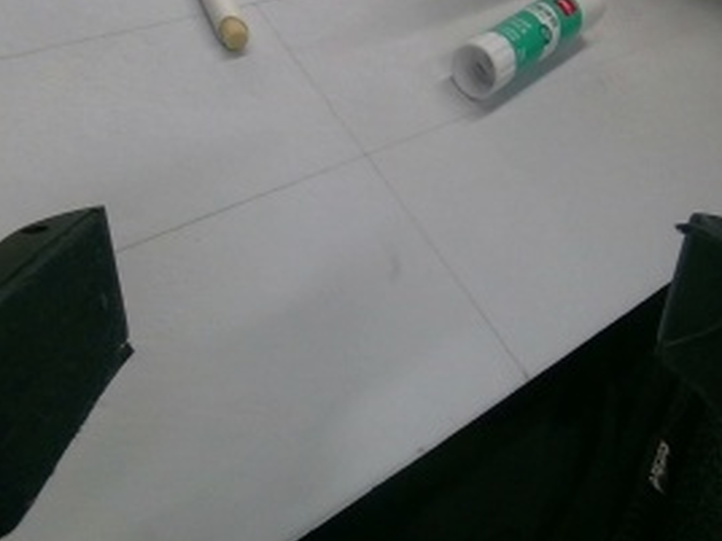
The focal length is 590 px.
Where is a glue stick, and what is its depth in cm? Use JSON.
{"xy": [502, 52], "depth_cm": 24.9}
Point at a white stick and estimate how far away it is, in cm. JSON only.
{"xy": [224, 12], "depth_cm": 23.7}
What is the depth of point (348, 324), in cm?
20.1
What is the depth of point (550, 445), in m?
0.233
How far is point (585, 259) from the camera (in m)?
0.240
